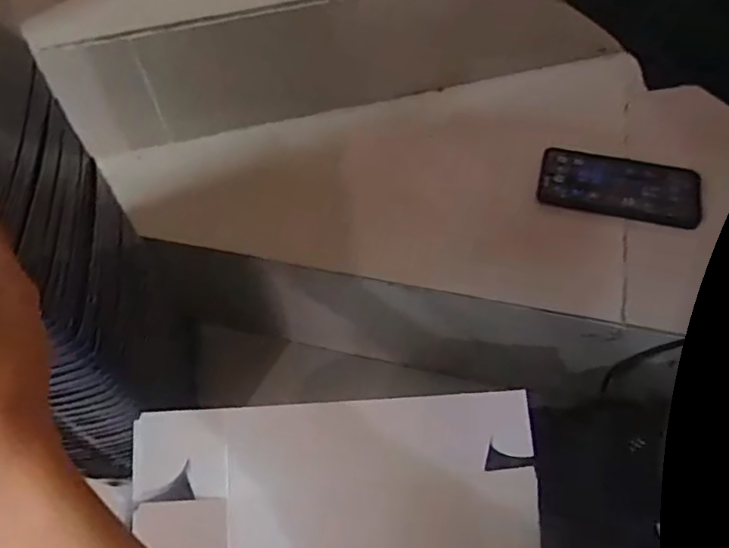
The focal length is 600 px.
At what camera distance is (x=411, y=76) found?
28.92 inches

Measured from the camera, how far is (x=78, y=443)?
0.512 m

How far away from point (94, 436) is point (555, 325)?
0.425 meters

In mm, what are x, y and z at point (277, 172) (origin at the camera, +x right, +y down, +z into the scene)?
(-98, -114, 677)

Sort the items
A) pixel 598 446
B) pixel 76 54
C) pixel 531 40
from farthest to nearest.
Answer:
1. pixel 531 40
2. pixel 76 54
3. pixel 598 446

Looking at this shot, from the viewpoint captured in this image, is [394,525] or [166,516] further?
[394,525]

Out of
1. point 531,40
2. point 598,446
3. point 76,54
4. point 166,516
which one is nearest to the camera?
point 166,516

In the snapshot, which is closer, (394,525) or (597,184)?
(394,525)

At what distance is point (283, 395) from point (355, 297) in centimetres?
16.8

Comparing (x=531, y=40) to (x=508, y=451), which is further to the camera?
(x=531, y=40)

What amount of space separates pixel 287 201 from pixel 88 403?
301 millimetres

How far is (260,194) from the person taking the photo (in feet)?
2.159

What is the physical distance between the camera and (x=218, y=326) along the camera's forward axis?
0.737 metres

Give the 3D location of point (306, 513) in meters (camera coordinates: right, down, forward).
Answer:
(-0.039, 0.163, 0.407)

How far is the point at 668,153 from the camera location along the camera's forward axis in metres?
0.636

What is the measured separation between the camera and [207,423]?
15.85 inches

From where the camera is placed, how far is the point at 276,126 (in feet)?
2.342

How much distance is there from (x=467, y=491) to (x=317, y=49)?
19.50 inches

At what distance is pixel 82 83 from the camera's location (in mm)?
627

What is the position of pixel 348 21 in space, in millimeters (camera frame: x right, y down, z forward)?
(-18, -276, 652)

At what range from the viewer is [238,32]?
632mm

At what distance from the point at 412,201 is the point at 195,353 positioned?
0.315 meters

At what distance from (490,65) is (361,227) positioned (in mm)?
267
